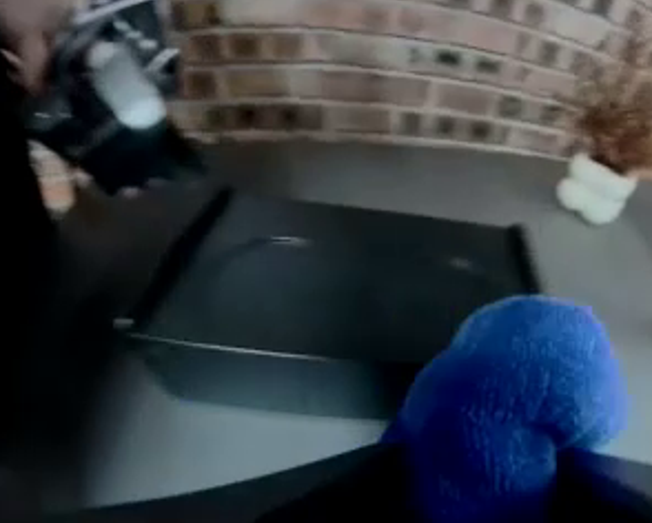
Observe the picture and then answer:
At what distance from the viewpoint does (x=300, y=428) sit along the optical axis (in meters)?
0.22

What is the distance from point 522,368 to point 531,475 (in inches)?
1.03

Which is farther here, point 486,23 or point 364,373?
point 486,23

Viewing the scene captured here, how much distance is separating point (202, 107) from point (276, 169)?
10.49 inches

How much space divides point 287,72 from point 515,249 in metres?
0.51

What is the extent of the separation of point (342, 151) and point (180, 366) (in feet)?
1.24

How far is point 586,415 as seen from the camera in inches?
2.25

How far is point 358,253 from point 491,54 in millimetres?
515

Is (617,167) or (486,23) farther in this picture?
(486,23)

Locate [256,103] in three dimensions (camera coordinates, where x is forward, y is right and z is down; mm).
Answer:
(604, -135, -275)

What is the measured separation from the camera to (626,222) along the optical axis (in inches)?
14.55

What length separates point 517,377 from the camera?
6.9cm

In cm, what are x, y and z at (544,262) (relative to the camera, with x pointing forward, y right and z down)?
(31.8, 23.9, -0.1)

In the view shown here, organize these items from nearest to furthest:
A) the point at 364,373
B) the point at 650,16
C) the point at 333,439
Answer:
the point at 364,373
the point at 333,439
the point at 650,16

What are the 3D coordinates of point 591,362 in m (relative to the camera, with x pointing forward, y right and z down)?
(0.064, 0.065, 0.026)

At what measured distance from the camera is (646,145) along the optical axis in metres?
0.26

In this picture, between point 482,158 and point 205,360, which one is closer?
point 205,360

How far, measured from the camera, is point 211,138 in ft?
2.13

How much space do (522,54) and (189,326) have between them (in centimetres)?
64.8

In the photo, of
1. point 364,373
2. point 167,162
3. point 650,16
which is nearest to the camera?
point 364,373

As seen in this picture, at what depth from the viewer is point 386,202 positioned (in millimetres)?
401

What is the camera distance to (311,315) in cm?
20.2

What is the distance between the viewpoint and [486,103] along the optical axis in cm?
55.9
